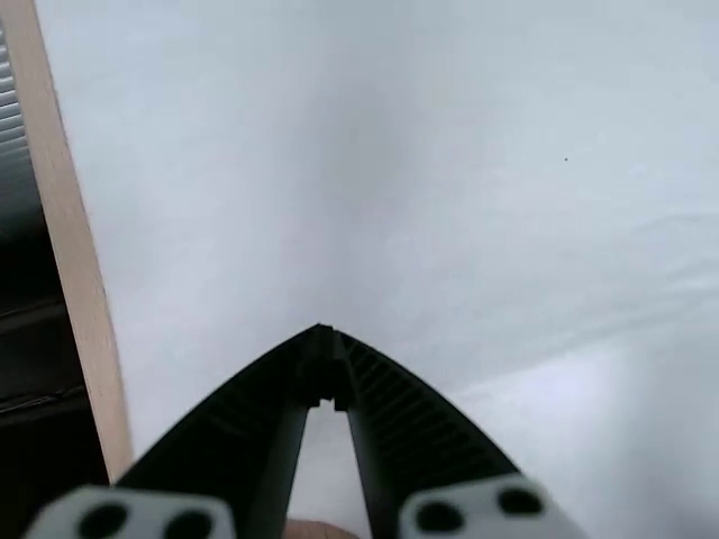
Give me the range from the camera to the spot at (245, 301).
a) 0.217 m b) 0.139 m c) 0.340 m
a) 0.217 m
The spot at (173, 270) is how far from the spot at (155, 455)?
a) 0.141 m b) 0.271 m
a) 0.141 m
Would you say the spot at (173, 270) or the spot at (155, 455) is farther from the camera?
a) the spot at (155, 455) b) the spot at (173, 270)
b) the spot at (173, 270)
